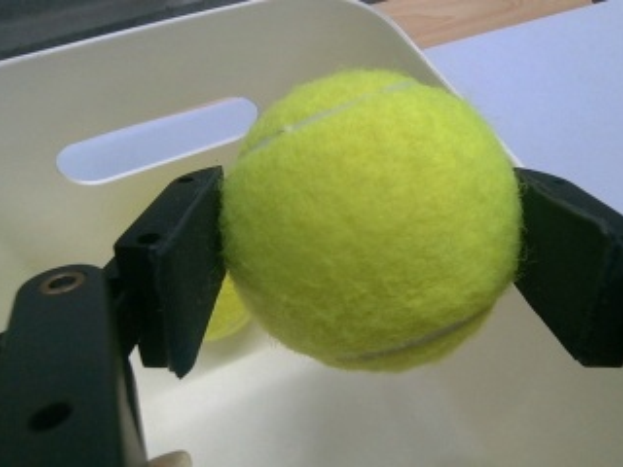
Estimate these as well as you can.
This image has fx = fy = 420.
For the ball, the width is 6.8 centimeters.
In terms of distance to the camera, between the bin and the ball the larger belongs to the bin.
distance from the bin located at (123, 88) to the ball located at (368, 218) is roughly 11.9 centimeters
